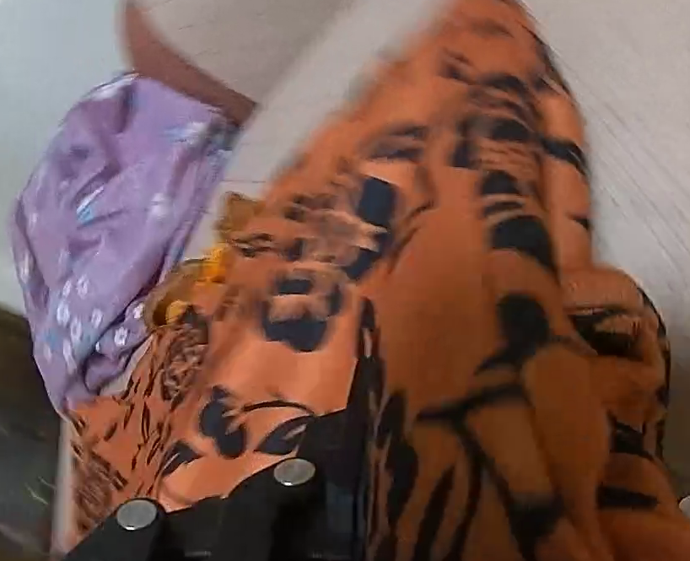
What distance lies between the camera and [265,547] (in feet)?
0.22

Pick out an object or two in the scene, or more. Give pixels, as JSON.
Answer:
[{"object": "orange garment", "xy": [443, 232]}]

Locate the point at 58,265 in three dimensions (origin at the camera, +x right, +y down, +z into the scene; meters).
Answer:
(-0.408, -0.013, 0.655)

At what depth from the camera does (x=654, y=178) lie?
0.12 metres

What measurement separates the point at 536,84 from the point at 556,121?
0.02m

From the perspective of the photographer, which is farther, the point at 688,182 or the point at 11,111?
the point at 11,111

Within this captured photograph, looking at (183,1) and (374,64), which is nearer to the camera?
(374,64)

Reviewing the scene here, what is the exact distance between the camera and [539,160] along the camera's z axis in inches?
5.40

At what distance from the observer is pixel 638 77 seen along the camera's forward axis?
13.3 cm

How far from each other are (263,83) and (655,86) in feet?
1.40

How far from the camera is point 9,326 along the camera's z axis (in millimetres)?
1077

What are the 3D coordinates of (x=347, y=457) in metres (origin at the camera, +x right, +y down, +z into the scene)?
(0.000, 0.031, 0.088)

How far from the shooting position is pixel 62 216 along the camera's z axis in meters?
0.54

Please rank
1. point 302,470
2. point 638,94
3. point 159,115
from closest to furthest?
point 302,470 → point 638,94 → point 159,115

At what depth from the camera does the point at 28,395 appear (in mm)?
1041

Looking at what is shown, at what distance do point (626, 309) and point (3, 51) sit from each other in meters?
0.99

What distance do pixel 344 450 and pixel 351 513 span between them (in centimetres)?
1.4

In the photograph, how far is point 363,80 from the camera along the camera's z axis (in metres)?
0.30
